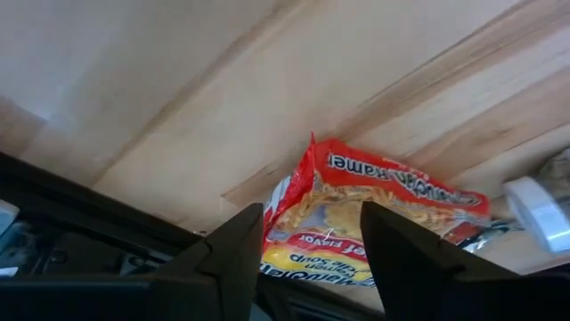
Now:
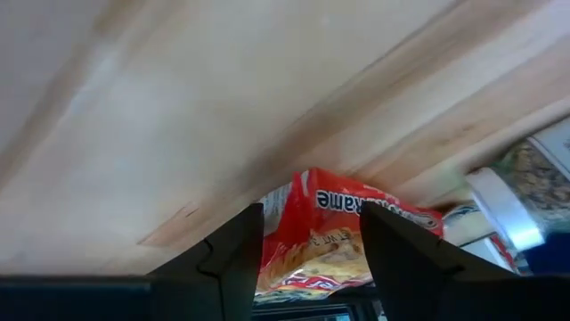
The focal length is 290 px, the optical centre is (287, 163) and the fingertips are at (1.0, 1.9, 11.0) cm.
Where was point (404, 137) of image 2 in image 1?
[446, 133]
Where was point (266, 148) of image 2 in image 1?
[347, 118]
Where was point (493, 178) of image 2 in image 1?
[531, 185]
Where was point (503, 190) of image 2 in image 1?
[539, 194]
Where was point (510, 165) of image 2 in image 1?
[546, 173]
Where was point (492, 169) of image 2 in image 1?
[531, 177]
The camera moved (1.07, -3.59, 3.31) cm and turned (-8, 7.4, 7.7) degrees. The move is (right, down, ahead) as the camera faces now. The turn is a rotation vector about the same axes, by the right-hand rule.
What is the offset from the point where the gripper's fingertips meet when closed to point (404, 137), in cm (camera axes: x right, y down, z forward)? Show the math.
In image 1: (446, 133)
Lens distortion: small
With the camera's turn undone = (446, 133) rotated by (8, -7.4, -7.7) degrees = (396, 76)
Disparity in y = 76 − 137 = -61 px
Pixels from centre = 76 − 163 = -87 px
Depth = (focal length × move down − pixels from centre × move ahead) ÷ disparity = (290 × (-3.59) − (-87) × 3.31) ÷ (-61) = (-1041.1 − (-287.97)) ÷ (-61) = -753.13 ÷ (-61) = 12.3 cm
Right of the camera = (x − centre x) × depth ÷ focal length = (404 − 287) × 12.3 ÷ 290 = 5.0 cm
Down from the camera = (y − centre y) × depth ÷ focal length = (137 − 163) × 12.3 ÷ 290 = -1.1 cm
Offset = (right, down, depth) − fingertips = (5.0, -1.1, 12.3) − (1.0, 1.9, 11.0) = (4.0, -3.0, 1.3) cm
Between the fingers? no
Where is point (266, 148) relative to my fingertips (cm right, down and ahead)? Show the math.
In image 1: (347, 118)
Lens distortion: small
With the camera's turn undone = (347, 118) rotated by (8, -7.4, -7.7) degrees = (301, 71)
Disparity in y = 71 − 148 = -77 px
Pixels from centre = 71 − 163 = -92 px
Depth = (focal length × move down − pixels from centre × move ahead) ÷ disparity = (290 × (-3.59) − (-92) × 3.31) ÷ (-77) = (-1041.1 − (-304.52)) ÷ (-77) = -736.58 ÷ (-77) = 9.6 cm
Right of the camera = (x − centre x) × depth ÷ focal length = (266 − 287) × 9.6 ÷ 290 = -0.7 cm
Down from the camera = (y − centre y) × depth ÷ focal length = (148 − 163) × 9.6 ÷ 290 = -0.5 cm
Offset = (right, down, depth) − fingertips = (-0.7, -0.5, 9.6) − (1.0, 1.9, 11.0) = (-1.7, -2.4, -1.4) cm
Between the fingers? no
